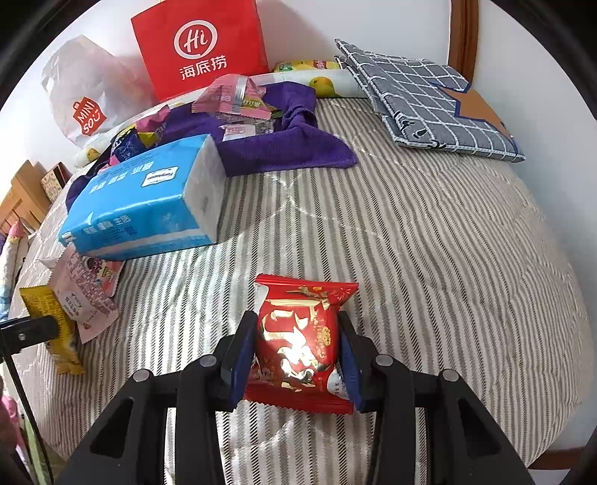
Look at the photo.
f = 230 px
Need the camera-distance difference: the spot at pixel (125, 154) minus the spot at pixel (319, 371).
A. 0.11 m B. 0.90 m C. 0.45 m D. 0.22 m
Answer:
A
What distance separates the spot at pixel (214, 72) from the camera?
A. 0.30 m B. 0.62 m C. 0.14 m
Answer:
A
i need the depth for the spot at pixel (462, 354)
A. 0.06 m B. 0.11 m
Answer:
B
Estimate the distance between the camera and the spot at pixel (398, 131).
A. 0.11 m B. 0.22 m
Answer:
B
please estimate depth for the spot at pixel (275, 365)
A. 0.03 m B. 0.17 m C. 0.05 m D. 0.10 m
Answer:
D
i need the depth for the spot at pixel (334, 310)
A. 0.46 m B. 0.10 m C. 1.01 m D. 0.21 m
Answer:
B
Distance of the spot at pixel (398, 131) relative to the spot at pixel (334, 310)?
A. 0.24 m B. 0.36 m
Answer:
A
